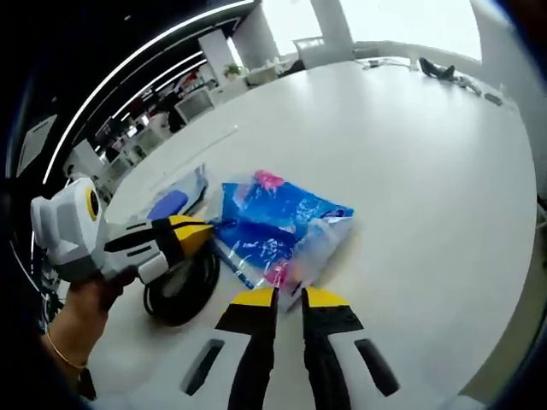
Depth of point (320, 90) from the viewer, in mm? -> 455 mm.
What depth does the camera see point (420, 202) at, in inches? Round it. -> 6 in.
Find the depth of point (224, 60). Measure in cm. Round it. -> 376 cm.
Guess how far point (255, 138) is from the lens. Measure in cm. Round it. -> 34 cm.
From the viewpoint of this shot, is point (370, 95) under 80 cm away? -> Yep.
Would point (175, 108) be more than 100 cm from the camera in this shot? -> Yep.
